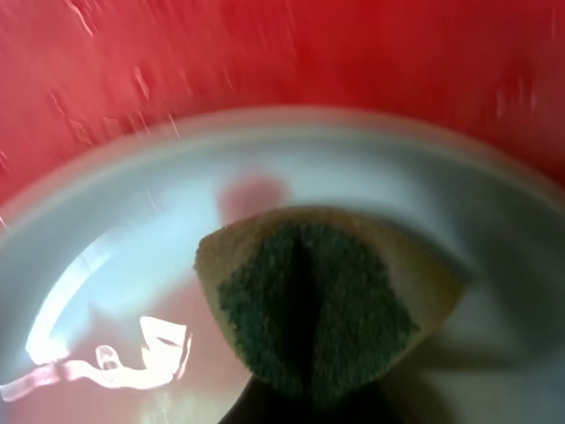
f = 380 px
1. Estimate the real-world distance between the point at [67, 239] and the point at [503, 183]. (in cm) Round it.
roughly 11 centimetres
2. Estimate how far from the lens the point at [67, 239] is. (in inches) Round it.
roughly 4 inches
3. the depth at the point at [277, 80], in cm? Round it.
roughly 8 centimetres
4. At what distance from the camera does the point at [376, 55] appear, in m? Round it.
roughly 0.08 metres
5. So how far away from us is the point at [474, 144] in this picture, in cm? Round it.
roughly 8 centimetres
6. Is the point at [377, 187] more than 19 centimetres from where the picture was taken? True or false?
false
